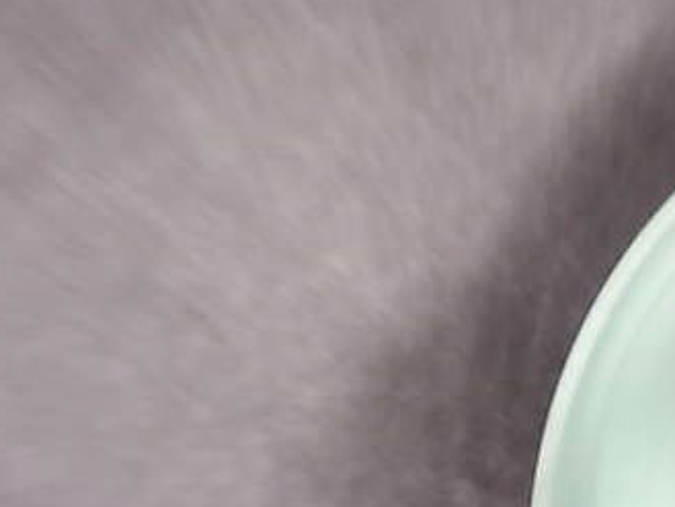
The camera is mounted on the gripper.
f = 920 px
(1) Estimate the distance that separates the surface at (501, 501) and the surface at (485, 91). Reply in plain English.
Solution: The direct distance between the surface at (501, 501) and the surface at (485, 91) works out to 87 mm.
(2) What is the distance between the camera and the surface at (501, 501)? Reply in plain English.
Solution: From the viewpoint of this photo, the surface at (501, 501) is 192 mm away.
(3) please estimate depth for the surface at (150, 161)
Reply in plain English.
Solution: Measured from the camera, the surface at (150, 161) is 198 mm away.
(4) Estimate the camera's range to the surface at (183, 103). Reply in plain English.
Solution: The camera sees the surface at (183, 103) at a depth of 198 mm.
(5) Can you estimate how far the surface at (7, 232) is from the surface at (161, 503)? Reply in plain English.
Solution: The estimated distance from the surface at (7, 232) to the surface at (161, 503) is 65 mm.
